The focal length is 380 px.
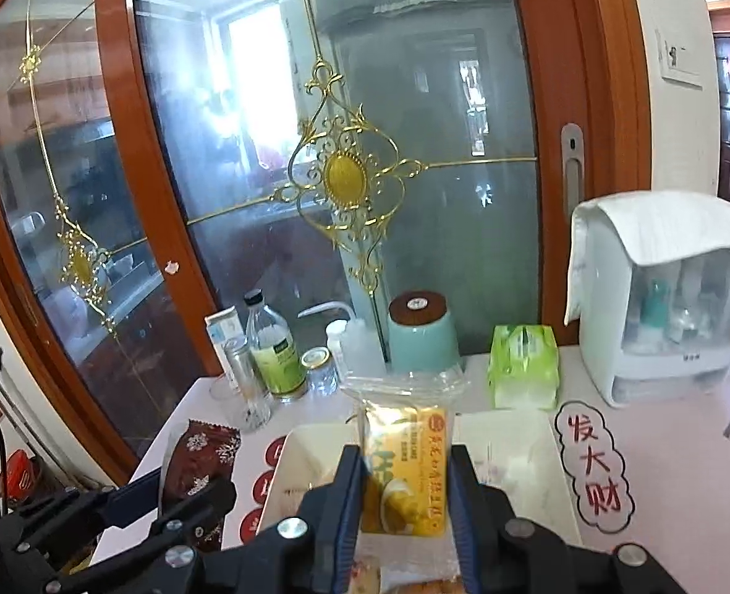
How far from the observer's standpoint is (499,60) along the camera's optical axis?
1.480 feet

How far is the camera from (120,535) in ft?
1.375

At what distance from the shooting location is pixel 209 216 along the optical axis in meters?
0.618

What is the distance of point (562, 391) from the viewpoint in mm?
505

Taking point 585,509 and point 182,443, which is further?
point 585,509

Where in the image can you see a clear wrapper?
(409,470)

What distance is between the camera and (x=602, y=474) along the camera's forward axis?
36.0 cm

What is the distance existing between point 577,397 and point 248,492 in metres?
0.507

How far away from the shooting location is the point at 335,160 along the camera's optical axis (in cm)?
55.1

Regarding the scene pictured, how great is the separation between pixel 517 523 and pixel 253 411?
0.598 m

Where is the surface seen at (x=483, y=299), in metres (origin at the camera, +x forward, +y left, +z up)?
(0.635, -0.205, -0.002)

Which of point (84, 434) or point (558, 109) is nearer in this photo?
point (558, 109)

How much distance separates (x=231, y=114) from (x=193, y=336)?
433 mm

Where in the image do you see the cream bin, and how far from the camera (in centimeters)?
[551, 489], 32.5 centimeters

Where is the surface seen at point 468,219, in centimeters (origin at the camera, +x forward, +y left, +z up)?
(57.4, -15.9, 12.5)

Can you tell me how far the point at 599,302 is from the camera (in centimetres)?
43.7

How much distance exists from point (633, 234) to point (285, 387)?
0.559m

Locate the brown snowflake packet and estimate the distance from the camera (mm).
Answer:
(202, 461), 163 mm

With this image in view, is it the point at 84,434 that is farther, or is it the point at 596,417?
the point at 84,434

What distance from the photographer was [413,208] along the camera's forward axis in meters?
0.578
